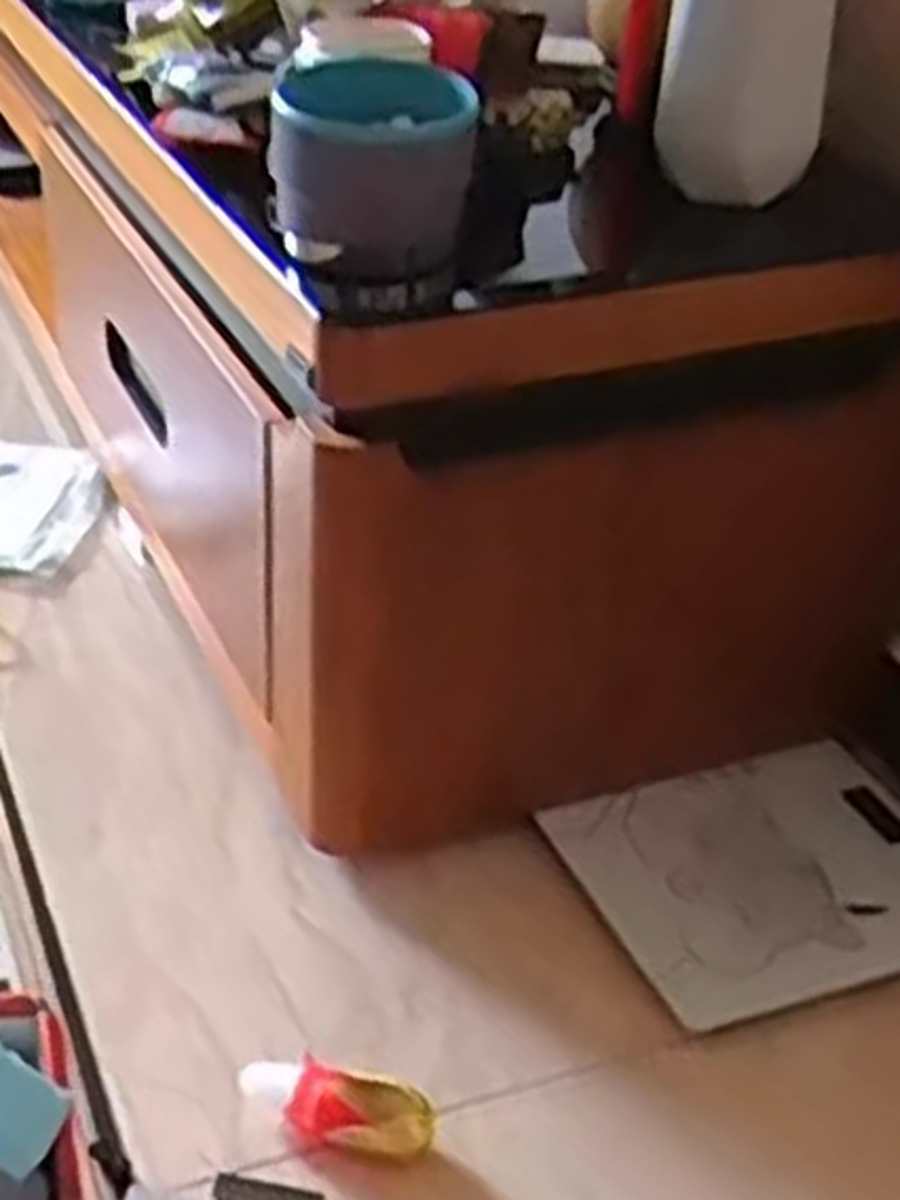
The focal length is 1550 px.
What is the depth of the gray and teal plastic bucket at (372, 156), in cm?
92.0
